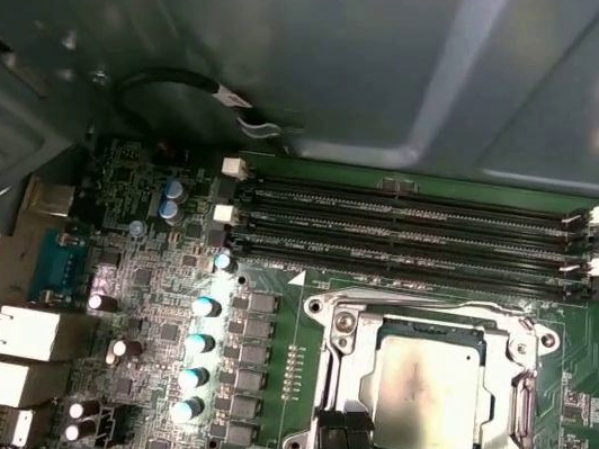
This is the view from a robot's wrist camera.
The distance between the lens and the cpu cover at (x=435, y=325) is 176 millimetres.
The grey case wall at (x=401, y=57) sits 125 millimetres from the camera.
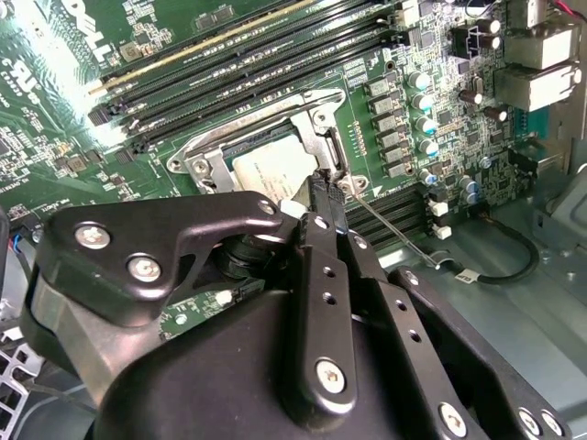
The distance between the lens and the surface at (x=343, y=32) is 177 millimetres.
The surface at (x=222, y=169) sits 195 millimetres from the camera.
